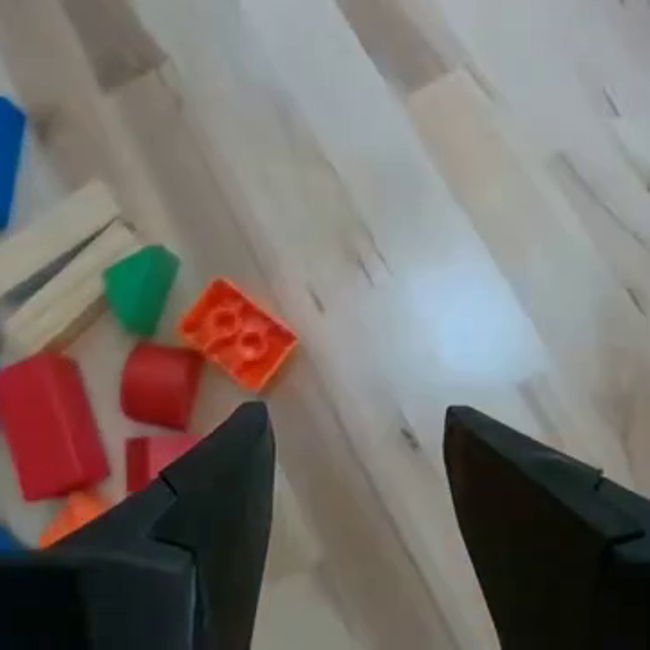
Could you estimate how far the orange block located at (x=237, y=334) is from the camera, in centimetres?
The camera is 26.2cm from the orange block located at (x=237, y=334).
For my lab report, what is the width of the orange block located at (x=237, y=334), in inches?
About 1.3in, judging by the image.
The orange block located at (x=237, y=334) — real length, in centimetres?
around 4.9cm
